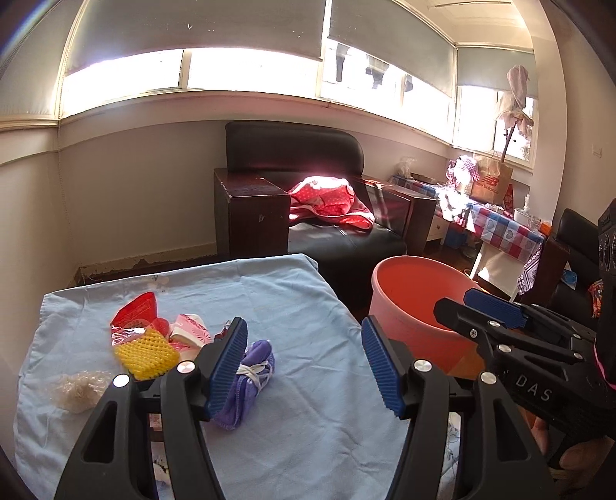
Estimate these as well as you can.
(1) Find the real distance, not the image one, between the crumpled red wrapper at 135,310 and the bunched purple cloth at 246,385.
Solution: Approximately 19.8cm
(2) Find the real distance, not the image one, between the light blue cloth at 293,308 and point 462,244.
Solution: Approximately 219.1cm
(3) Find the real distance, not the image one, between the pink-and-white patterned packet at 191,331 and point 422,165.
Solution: Approximately 228.2cm
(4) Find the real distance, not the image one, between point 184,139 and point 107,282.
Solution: Approximately 101.5cm
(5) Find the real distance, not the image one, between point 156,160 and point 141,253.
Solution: Approximately 56.4cm
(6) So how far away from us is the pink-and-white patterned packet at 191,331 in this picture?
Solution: Approximately 21.7cm
